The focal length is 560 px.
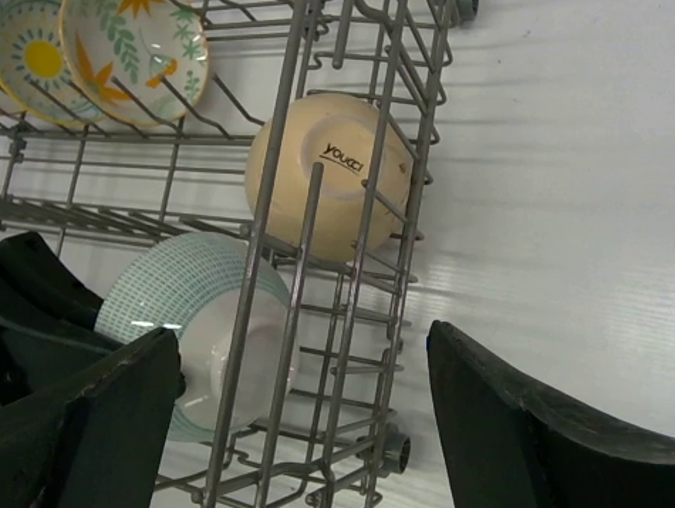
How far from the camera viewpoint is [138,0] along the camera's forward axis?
17.48 inches

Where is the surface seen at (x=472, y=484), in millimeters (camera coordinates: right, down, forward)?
(26, 44, 107)

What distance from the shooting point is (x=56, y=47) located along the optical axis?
47.8 cm

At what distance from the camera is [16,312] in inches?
9.50

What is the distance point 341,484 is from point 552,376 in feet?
0.56

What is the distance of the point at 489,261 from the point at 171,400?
29.7 centimetres

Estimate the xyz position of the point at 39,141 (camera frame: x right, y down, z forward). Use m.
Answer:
(-0.295, -0.111, 0.545)

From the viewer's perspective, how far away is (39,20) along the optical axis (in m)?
0.46

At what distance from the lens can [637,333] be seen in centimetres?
35.5

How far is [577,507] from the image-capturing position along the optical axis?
6.3cm

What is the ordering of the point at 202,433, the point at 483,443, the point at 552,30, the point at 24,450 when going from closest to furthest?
1. the point at 24,450
2. the point at 483,443
3. the point at 202,433
4. the point at 552,30

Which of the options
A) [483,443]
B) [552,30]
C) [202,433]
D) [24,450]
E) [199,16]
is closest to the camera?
[24,450]

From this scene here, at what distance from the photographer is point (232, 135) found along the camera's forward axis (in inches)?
17.81

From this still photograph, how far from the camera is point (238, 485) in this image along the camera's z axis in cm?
19.7

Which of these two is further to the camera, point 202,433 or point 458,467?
point 202,433

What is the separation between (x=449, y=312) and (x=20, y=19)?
411mm

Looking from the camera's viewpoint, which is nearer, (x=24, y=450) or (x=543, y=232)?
(x=24, y=450)

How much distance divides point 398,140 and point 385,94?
0.217ft

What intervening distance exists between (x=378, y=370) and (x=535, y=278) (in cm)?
12.3

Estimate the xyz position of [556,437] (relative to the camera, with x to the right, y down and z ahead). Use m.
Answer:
(0.029, 0.024, 0.074)

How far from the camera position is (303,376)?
41.3cm

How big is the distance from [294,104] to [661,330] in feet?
0.86

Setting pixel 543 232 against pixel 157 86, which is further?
pixel 157 86
